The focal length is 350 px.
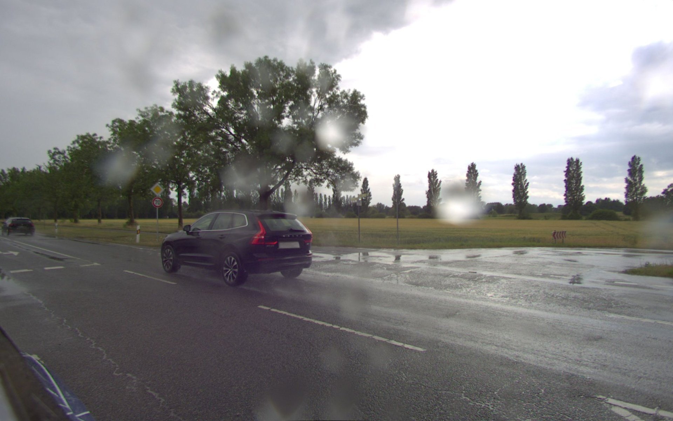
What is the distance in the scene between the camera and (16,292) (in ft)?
22.1

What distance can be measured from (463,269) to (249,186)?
17809 mm

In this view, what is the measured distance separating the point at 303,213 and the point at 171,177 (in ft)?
117

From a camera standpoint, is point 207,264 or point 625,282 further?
point 625,282

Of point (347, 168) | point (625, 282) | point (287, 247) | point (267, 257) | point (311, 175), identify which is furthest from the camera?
point (311, 175)

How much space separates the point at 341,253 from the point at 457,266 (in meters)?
6.39

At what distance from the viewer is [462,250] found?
18968 millimetres

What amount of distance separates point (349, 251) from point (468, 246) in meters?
15.5

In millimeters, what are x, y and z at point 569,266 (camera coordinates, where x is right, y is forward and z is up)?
(8027, 11797, -1884)

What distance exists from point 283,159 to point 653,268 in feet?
63.7

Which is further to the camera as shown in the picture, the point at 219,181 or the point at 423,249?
the point at 219,181

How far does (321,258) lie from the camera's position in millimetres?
6273

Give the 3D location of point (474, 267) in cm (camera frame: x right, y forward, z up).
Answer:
(464, 1130, -181)

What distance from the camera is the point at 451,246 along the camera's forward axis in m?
19.6

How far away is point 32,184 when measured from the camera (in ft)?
229

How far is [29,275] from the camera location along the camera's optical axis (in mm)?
9007

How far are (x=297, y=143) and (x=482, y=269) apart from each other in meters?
12.7

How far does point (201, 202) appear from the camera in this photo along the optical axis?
29.9 meters

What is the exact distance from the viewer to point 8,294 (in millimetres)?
6587

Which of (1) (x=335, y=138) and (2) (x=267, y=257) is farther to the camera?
(1) (x=335, y=138)

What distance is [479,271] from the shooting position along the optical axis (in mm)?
10280

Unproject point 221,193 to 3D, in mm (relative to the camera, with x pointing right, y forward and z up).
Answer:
(-11134, 35393, 1589)

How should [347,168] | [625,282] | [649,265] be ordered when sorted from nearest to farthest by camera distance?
[625,282]
[649,265]
[347,168]
